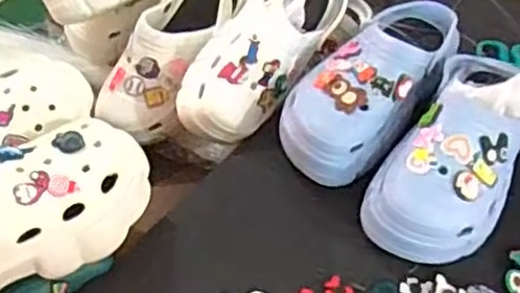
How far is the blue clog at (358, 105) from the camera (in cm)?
73.3
